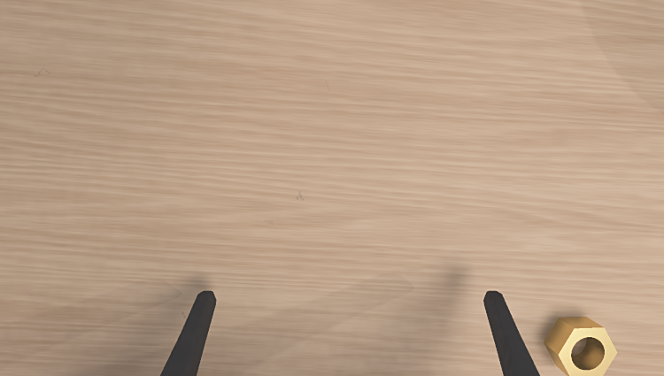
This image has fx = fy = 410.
The z-distance from the camera to the nut at pixel (590, 355) is 150 mm.
The range from the camera to pixel (415, 14) is 142 mm.
Pixel (640, 172) appears at a camera distance of 149 mm.
Straight-line distance, pixel (584, 137) to pixel (89, 103): 174 mm.
The image puts pixel (570, 151) at a depth of 147 mm.
Along the camera's viewing axis, pixel (183, 227) is 146 mm out.
